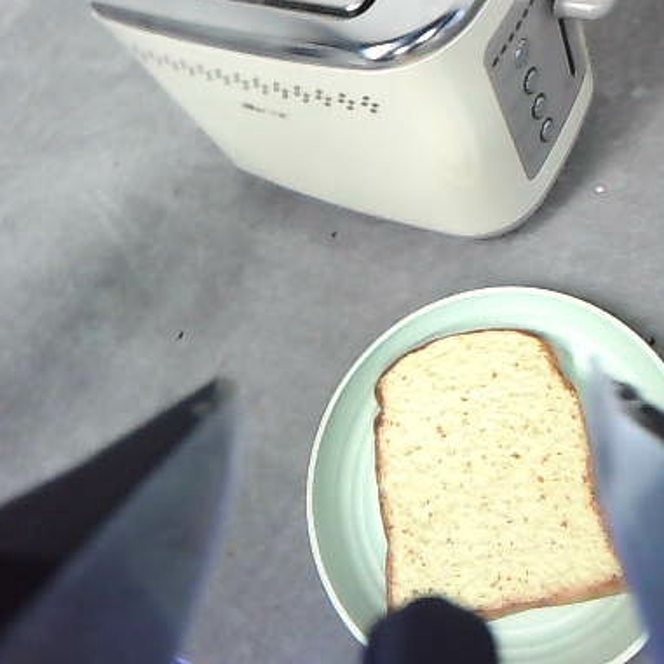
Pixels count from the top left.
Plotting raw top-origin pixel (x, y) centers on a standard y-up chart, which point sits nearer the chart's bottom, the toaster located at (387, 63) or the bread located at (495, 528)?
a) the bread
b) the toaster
b

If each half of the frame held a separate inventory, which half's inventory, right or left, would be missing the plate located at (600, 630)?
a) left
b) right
a

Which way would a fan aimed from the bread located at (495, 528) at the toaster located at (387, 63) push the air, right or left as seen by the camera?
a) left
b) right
a

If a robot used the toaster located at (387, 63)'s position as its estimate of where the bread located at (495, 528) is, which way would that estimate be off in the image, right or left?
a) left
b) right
a

